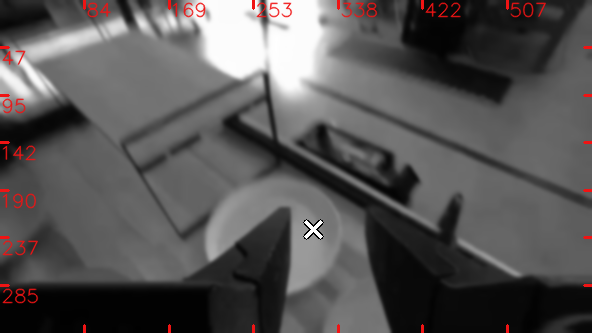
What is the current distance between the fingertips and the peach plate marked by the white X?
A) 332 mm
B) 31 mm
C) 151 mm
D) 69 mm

A

